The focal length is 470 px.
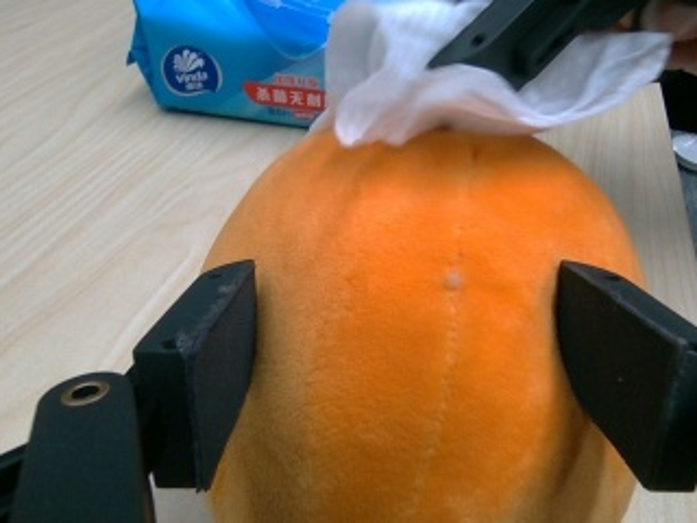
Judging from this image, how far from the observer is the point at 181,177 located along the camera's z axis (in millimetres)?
255

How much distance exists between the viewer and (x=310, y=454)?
0.253 ft

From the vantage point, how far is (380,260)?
3.33 inches

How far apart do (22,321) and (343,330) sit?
16.9cm

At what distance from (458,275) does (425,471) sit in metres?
0.033

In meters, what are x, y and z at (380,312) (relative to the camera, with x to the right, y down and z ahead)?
(0.005, 0.009, 0.081)

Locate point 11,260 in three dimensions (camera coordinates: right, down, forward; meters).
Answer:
(-0.149, 0.000, 0.212)

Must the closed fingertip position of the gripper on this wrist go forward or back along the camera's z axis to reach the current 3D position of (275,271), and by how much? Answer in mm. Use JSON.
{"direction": "back", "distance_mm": 20}

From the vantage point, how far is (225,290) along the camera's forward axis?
81mm

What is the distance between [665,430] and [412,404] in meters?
0.036

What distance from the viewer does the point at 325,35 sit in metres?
0.249

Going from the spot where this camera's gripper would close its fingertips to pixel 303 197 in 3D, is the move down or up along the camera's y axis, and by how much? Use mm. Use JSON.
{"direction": "up", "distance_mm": 21}

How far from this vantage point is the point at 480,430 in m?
0.075

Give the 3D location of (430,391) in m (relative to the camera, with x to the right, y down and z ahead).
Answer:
(0.013, 0.021, 0.076)

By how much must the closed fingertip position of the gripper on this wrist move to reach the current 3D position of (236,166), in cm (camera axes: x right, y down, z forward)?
(-7.5, -6.0, 15.0)

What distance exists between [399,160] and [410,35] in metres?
0.027

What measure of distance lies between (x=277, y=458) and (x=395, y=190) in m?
0.052

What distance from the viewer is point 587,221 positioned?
101 mm

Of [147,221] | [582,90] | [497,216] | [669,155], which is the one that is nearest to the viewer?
[497,216]

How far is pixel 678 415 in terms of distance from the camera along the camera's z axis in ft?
0.208

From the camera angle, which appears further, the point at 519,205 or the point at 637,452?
the point at 519,205

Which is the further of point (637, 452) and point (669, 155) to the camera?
point (669, 155)

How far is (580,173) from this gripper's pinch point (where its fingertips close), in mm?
53

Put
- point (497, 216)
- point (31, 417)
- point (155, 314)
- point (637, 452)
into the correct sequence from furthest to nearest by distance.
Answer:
point (155, 314)
point (31, 417)
point (497, 216)
point (637, 452)

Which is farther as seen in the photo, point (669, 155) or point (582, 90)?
point (669, 155)

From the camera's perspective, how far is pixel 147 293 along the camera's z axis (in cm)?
20.3

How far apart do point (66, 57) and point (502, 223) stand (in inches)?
14.65
